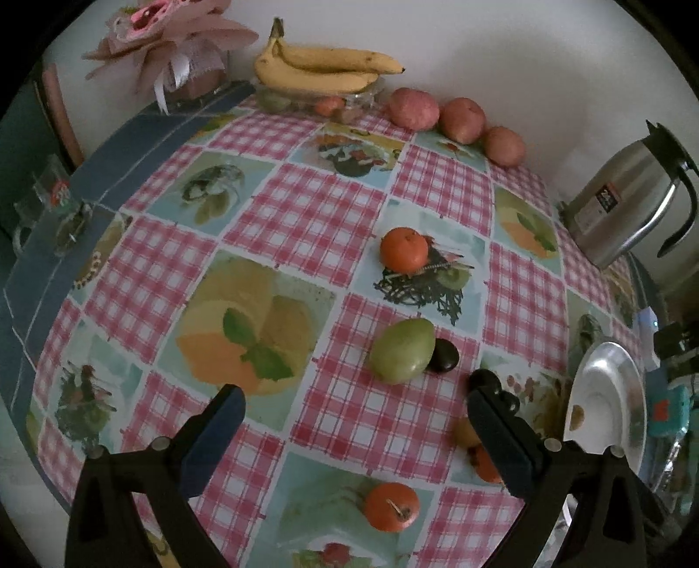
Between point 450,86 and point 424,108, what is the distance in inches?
3.59

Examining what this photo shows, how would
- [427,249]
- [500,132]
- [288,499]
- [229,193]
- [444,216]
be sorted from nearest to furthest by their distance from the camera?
[288,499] → [427,249] → [229,193] → [444,216] → [500,132]

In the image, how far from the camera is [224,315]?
7.57 inches

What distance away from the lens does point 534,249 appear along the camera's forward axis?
0.27 meters

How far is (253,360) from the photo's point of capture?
18.3cm

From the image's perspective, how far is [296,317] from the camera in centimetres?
20.1

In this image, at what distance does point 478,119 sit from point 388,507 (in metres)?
0.47

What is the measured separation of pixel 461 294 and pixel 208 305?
218 millimetres

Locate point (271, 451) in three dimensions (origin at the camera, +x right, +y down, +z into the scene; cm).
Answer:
(-5.7, 9.8, 15.9)

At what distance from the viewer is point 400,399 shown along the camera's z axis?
18.8 centimetres

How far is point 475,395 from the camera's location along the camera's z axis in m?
0.10

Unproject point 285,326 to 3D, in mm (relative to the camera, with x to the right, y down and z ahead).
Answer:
(-51, 14, 197)

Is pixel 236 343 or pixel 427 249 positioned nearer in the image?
pixel 236 343

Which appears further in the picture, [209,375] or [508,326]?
[508,326]

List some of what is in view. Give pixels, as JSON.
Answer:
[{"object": "steel thermos jug", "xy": [629, 209]}, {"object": "pink bouquet", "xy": [174, 39]}]

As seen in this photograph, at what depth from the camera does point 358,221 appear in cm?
24.6

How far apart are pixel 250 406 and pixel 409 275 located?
16.7cm

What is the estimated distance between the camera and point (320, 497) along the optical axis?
0.15 m
